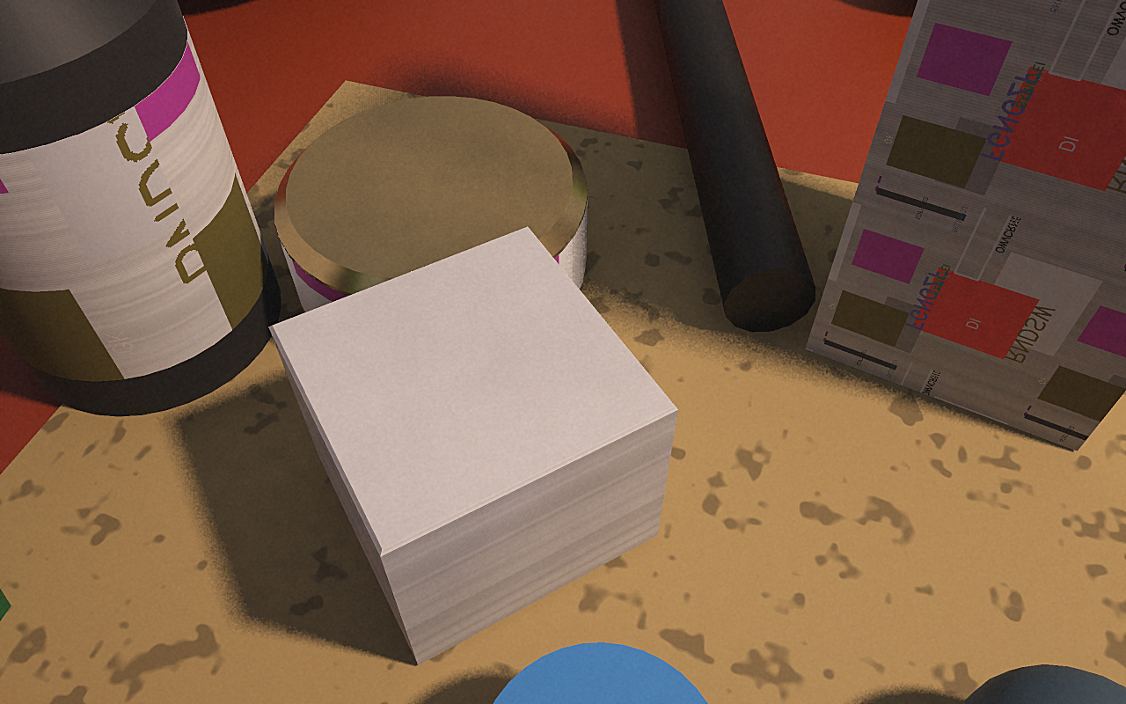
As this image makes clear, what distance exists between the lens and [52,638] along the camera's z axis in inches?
7.55

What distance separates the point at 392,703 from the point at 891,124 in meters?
0.160

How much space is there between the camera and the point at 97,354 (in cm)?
21.1

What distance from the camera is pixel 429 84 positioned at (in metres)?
0.330

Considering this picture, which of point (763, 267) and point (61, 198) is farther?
point (763, 267)

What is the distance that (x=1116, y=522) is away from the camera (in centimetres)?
20.9

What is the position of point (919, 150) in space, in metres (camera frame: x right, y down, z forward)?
(0.076, -0.043, 0.186)

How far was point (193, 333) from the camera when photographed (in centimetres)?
21.9

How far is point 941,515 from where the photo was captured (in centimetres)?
21.1

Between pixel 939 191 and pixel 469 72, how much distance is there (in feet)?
0.656

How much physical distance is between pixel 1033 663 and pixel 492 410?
12.8 cm

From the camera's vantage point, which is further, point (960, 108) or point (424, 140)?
point (424, 140)

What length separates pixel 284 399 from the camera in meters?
0.234

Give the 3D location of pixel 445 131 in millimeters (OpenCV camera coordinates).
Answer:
(-34, -63, 251)

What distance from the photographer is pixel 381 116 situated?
0.839 feet

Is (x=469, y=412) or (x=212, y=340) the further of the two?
(x=212, y=340)

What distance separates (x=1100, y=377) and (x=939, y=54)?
88mm

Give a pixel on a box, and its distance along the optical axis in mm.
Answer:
(480, 434), 164 mm
